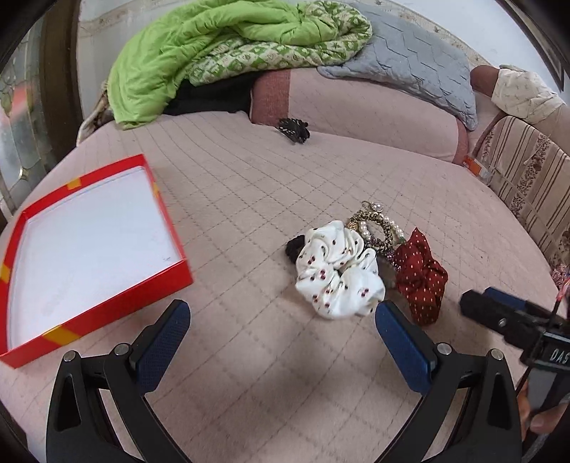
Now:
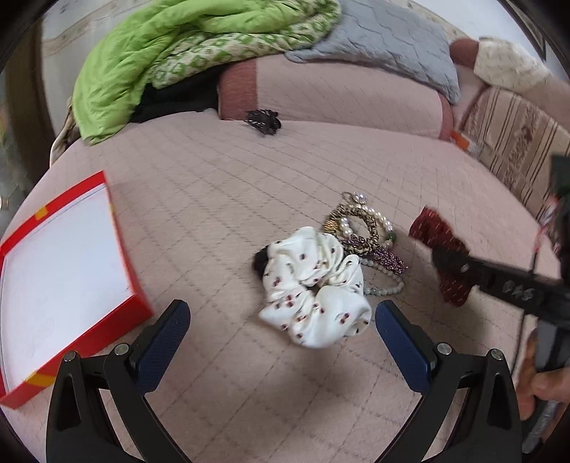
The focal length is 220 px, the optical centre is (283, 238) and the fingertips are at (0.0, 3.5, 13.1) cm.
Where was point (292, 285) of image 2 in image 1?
[323, 264]
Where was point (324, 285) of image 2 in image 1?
[347, 268]
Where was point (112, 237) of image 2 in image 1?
[153, 212]
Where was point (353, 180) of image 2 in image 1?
[372, 191]
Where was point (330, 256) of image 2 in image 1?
[354, 246]
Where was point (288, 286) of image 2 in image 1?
[320, 265]
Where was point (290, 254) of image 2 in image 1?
[324, 239]
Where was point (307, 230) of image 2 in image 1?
[337, 223]
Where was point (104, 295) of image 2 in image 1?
[143, 263]
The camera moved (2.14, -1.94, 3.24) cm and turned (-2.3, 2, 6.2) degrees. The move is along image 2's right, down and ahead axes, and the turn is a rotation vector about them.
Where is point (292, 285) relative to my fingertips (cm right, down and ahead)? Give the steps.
Same point in image 1: (323, 264)
Lens distortion: small
With the camera's turn undone = (323, 264) rotated by (2.3, -2, -6.2) degrees = (317, 251)
Shift in y = 251 - 285 = -34 px
Pixels from centre = 251 - 238 = 13 px
Depth = (focal length × move down - pixels from centre × move ahead) / shift = (220 × (-1.94) - 13 × 3.24) / (-34) = (-426.8 - 42.12) / (-34) = -468.92 / (-34) = 13.8 cm
Right of the camera = (x - centre x) × depth / focal length = (292 - 283) × 13.8 / 220 = 0.6 cm
Down from the camera = (y - centre y) × depth / focal length = (285 - 238) × 13.8 / 220 = 2.9 cm
From the fingertips = (right, down, depth) - fingertips = (0.6, 2.9, 13.8) - (0.0, 3.5, 13.1) = (0.6, -0.6, 0.7) cm
Between the fingers? maybe
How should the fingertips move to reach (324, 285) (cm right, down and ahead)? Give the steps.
Same point in image 1: (347, 268)
Lens distortion: small
With the camera's turn undone = (347, 268) rotated by (2.3, -2, -6.2) degrees = (341, 252)
Shift in y = 252 - 285 = -33 px
Pixels from centre = 252 - 238 = 14 px
Depth = (focal length × move down - pixels from centre × move ahead) / shift = (220 × (-1.94) - 14 × 3.24) / (-33) = (-426.8 - 45.36) / (-33) = -472.16 / (-33) = 14.3 cm
Right of the camera = (x - centre x) × depth / focal length = (324 - 283) × 14.3 / 220 = 2.7 cm
Down from the camera = (y - centre y) × depth / focal length = (285 - 238) × 14.3 / 220 = 3.1 cm
From the fingertips = (right, down, depth) - fingertips = (2.7, 3.1, 14.3) - (0.0, 3.5, 13.1) = (2.7, -0.4, 1.2) cm
Between the fingers? maybe
